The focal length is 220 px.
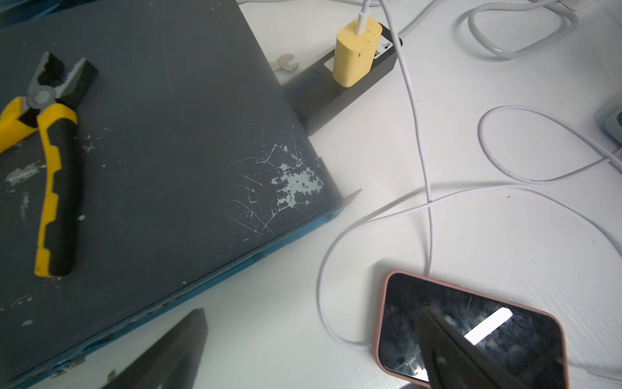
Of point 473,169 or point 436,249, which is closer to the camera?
point 436,249

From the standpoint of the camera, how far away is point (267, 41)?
0.970ft

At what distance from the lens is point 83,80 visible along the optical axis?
187mm

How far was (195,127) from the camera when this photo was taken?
0.619ft

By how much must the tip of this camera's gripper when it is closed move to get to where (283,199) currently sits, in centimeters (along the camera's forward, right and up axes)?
(8.1, -2.2, 4.6)

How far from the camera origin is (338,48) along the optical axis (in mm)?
205

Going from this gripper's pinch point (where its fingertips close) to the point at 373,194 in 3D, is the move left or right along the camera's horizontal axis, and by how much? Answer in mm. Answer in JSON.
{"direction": "right", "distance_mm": 65}

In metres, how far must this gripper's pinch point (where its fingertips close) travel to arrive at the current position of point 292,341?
0.11

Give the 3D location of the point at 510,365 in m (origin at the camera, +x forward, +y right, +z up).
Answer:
(0.172, 0.159, -0.128)

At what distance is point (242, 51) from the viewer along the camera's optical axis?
0.21 meters

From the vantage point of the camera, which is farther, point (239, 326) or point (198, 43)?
point (198, 43)

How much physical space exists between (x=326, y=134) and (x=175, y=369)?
0.731 feet

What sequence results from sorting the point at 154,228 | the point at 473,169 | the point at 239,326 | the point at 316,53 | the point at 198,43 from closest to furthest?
1. the point at 154,228
2. the point at 239,326
3. the point at 198,43
4. the point at 473,169
5. the point at 316,53

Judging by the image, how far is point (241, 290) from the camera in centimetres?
19.5

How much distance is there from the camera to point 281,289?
0.646ft

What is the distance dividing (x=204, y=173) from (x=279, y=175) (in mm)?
61

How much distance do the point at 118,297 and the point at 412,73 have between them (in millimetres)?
367

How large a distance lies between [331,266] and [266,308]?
0.222 feet

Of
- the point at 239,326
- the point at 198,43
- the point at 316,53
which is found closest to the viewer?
the point at 239,326

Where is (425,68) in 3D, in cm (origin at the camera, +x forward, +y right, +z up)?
(28.7, 15.2, 15.4)

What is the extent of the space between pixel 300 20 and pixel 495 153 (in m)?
0.30

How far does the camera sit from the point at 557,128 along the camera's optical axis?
262mm

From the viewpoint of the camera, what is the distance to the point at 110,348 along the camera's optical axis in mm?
178

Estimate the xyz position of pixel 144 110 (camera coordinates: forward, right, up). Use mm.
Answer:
(190, -145, 68)

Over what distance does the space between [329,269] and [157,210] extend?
0.493 feet

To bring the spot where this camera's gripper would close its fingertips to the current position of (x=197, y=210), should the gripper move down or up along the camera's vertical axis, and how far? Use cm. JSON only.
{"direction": "up", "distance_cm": 3.8}

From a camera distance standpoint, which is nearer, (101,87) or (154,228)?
(154,228)
